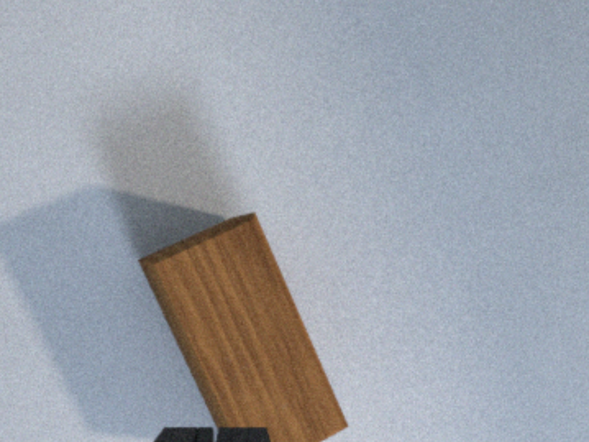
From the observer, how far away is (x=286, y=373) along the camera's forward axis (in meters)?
0.168

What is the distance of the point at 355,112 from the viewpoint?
8.34 inches

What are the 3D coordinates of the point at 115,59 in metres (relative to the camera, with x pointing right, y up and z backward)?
(-0.050, 0.045, -0.191)

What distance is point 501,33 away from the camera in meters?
0.228

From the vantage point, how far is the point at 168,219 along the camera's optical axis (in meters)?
0.193

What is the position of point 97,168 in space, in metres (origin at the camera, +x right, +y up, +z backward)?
(-0.055, 0.014, -0.188)

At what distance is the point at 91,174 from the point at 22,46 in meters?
0.038

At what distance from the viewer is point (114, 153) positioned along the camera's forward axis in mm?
190

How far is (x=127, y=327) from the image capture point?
0.189m

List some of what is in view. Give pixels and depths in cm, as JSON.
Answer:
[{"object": "block", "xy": [245, 336], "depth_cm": 16.5}]

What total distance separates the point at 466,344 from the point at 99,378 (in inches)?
4.64

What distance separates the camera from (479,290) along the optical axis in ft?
0.728

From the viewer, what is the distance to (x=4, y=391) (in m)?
0.178
